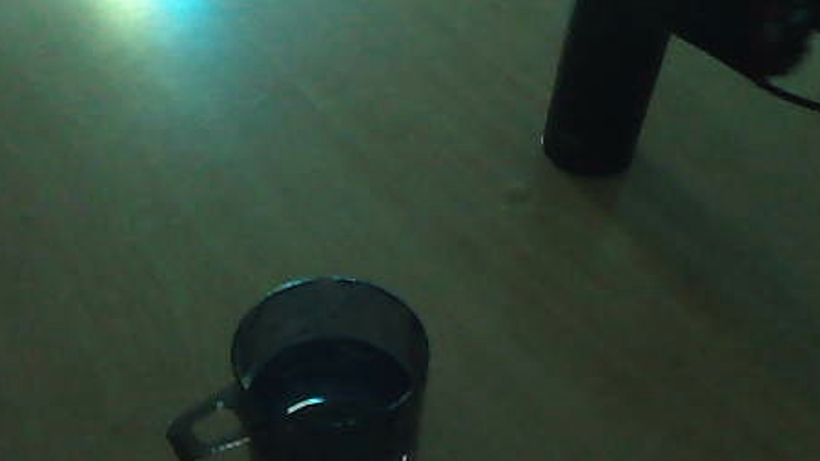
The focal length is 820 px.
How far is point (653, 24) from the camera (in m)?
0.476
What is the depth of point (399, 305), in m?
0.329
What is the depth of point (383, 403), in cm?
35.3
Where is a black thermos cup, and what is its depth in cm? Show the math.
Pixel: (611, 42)
Edge pixels: (568, 20), (668, 41)
Size in the image = sqrt((668 - 568)**2 + (41 - 20)**2) = 102 px
Physical size ~ 6.0 cm
Depth = focal length * physical size / size in the image = 820 * 6.0 / 102 = 48.2 cm
